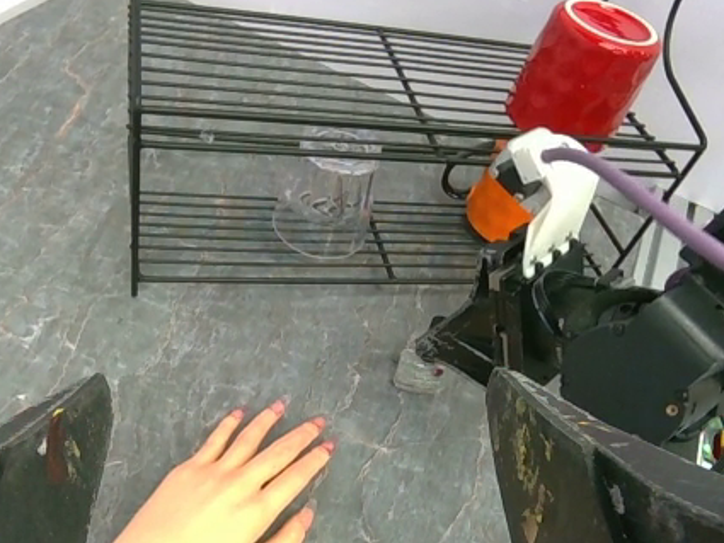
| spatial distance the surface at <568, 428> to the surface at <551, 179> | 27.3 cm. |
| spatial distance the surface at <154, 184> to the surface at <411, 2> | 35.6 cm. |
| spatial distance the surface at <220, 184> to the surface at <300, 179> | 11.4 cm. |
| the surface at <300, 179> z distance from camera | 53.9 cm. |
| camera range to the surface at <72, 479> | 11.6 cm. |
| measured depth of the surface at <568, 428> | 11.3 cm. |
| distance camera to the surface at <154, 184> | 59.8 cm. |
